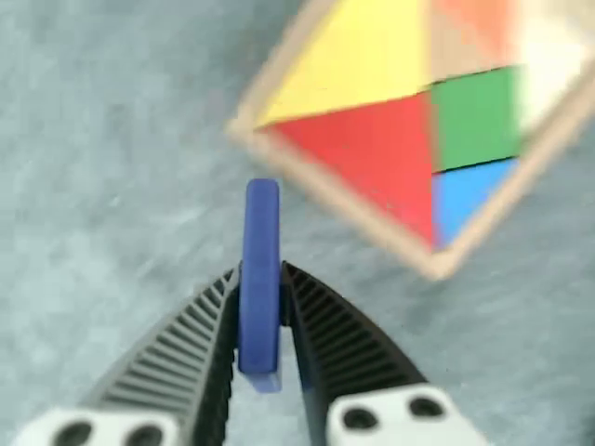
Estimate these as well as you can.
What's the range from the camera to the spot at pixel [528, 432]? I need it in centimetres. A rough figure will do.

about 22 cm

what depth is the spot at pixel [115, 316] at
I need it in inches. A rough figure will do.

about 8 in

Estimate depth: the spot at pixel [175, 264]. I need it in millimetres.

about 203 mm

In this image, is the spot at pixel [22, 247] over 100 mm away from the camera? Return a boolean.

true

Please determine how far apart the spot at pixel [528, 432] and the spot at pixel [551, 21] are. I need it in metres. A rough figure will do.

about 0.20 m

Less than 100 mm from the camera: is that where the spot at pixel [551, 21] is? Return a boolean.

false

